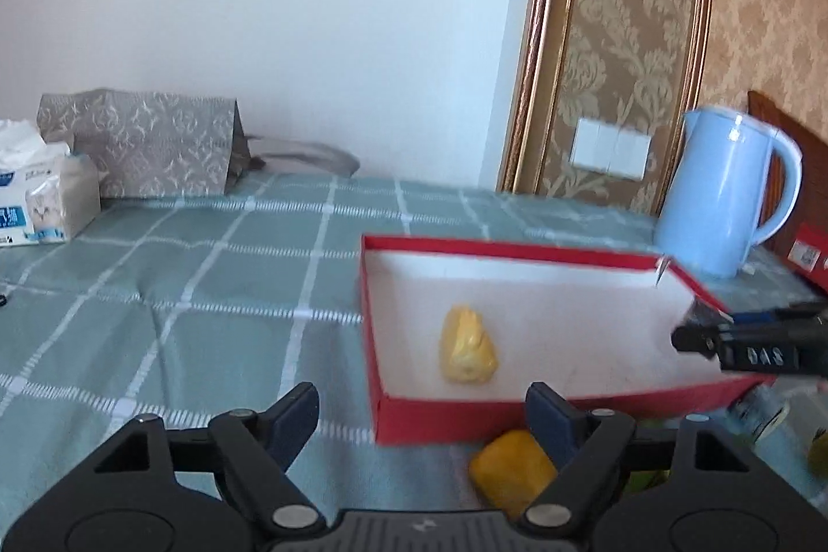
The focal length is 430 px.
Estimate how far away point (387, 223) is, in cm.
47.5
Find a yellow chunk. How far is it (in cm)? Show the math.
Position in the image: (467, 351)
Opposite edges: (468, 307), (468, 382)
Apparent size = 382 - 307 = 75 px
Real size ≈ 4.4 cm
Depth = focal length · real size / apparent size = 430 · 4.4 / 75 = 25.2 cm
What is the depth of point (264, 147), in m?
0.569
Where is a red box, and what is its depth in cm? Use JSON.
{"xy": [583, 322], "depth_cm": 33.7}
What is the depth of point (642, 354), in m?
0.306
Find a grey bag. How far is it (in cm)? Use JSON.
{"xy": [150, 142], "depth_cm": 42.4}
